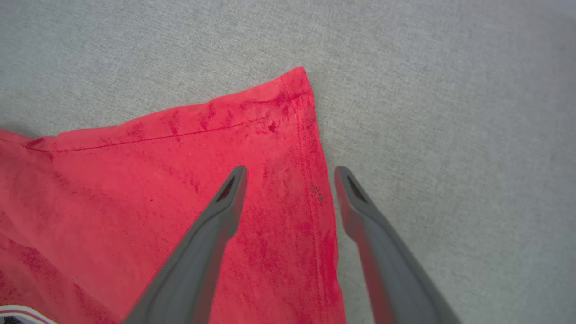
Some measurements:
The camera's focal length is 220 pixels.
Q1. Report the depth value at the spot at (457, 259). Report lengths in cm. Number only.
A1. 17.2

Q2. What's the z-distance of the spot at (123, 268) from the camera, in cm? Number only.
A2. 16.5

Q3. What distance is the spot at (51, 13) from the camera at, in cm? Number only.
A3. 18.8

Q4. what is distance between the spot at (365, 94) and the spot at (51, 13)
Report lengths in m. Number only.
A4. 0.294

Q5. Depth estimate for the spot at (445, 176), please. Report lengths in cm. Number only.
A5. 17.5

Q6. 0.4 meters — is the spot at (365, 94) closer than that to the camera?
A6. Yes.

